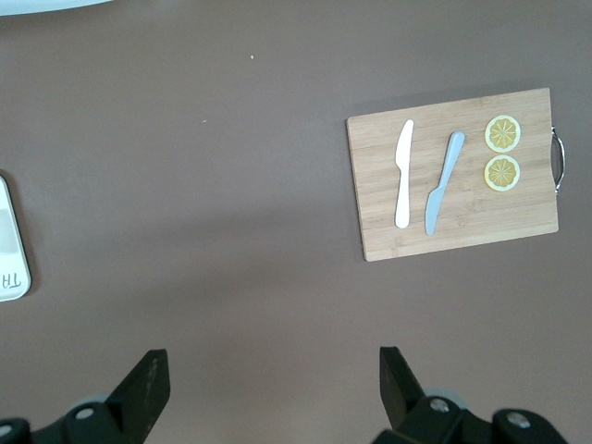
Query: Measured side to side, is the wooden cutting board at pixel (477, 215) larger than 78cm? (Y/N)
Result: N.
